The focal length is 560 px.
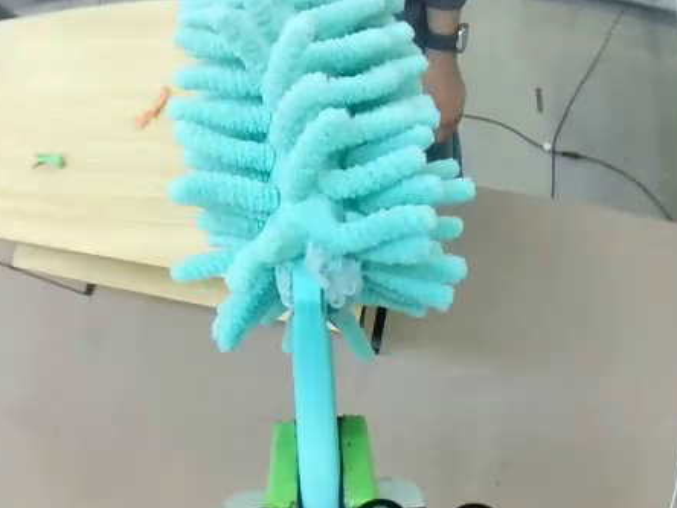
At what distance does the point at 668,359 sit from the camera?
532mm

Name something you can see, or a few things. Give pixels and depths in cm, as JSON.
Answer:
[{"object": "duster", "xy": [307, 113], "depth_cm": 12.6}]

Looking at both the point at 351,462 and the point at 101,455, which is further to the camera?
the point at 101,455

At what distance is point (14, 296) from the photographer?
2.283 ft

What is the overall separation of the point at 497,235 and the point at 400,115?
51.7 centimetres

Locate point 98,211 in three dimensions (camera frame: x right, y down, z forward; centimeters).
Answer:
(-15.4, -2.9, 33.5)

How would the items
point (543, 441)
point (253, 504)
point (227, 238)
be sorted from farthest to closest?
point (543, 441)
point (227, 238)
point (253, 504)

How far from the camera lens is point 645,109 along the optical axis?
1492 millimetres

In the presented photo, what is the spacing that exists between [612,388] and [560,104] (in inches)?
48.85

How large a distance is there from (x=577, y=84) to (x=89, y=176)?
159.8cm

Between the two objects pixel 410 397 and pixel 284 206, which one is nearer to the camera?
pixel 284 206

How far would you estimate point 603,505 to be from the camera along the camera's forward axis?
0.52 meters

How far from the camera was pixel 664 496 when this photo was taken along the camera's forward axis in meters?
0.50

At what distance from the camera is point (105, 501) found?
613 mm

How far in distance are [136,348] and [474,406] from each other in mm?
408

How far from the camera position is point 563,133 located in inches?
60.77

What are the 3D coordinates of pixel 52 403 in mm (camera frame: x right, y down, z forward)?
(-380, 195, 654)

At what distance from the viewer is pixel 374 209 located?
134 mm
